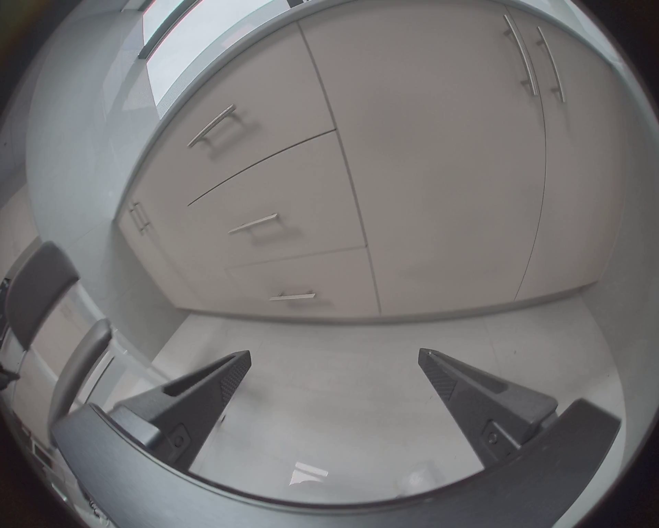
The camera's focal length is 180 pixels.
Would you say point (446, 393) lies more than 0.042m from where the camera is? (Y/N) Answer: Y
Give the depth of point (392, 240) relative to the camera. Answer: Approx. 0.330m
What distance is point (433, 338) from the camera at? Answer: Approx. 0.461m
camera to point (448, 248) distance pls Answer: Approx. 0.306m
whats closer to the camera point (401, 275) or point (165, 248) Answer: Point (401, 275)
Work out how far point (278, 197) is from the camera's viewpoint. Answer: Approx. 0.336m
